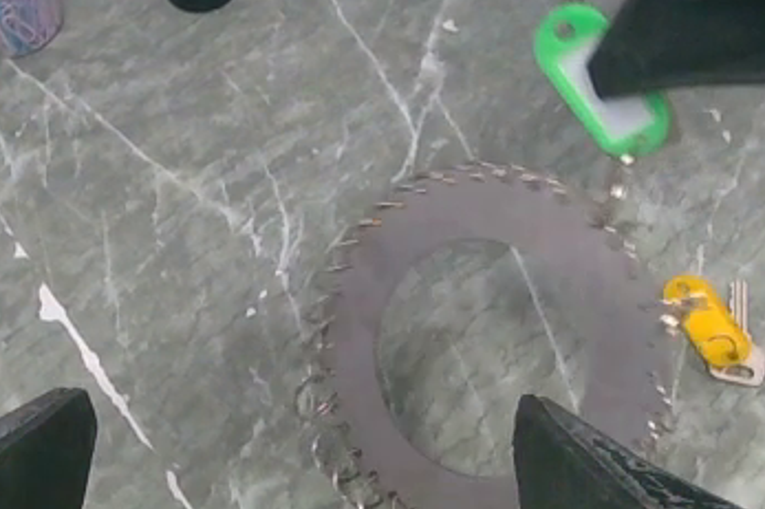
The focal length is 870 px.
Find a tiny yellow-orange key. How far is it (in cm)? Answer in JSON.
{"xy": [706, 325], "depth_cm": 36.8}
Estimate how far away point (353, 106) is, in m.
0.449
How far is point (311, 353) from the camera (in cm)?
36.4
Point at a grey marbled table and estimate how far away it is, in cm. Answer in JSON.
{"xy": [139, 219], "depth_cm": 41.6}
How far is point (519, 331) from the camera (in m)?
0.378
